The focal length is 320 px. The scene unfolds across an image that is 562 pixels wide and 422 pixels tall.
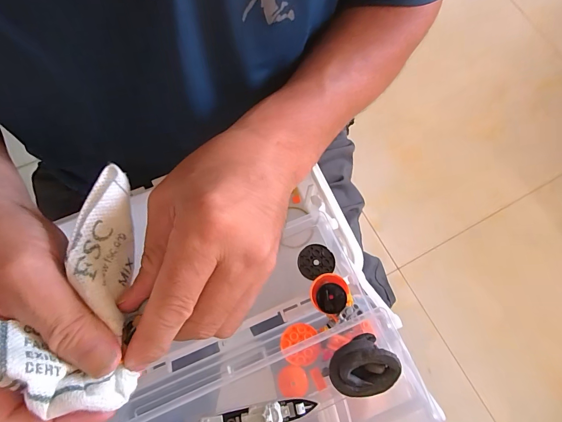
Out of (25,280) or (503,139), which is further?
(503,139)

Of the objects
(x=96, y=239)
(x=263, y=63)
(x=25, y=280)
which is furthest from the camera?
(x=263, y=63)

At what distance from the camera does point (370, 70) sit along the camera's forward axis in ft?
0.87

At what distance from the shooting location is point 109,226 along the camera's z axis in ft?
0.62

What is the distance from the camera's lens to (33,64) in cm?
19.2

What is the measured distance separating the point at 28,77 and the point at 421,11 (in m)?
0.29

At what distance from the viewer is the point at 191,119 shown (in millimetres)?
251

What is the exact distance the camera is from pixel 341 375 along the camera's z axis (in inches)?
7.98

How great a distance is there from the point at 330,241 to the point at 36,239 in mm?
207

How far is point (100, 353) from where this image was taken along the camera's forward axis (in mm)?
161

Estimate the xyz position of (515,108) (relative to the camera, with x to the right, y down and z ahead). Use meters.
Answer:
(0.721, -0.314, 1.045)

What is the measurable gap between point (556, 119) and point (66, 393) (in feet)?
4.36

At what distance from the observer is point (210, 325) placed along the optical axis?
0.18m

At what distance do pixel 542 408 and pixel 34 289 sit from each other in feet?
3.43

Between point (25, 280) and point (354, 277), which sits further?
point (354, 277)

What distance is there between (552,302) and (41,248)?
1064 mm

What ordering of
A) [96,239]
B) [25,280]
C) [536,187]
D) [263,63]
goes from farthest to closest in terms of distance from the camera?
1. [536,187]
2. [263,63]
3. [96,239]
4. [25,280]

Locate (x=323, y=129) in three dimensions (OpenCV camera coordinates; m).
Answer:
(0.030, -0.060, 0.244)

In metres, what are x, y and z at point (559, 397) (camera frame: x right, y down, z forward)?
(0.652, 0.441, 0.768)

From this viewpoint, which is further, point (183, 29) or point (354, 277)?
point (354, 277)

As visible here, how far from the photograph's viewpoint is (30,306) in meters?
0.16

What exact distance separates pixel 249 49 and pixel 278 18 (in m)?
0.03

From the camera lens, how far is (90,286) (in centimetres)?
17.1
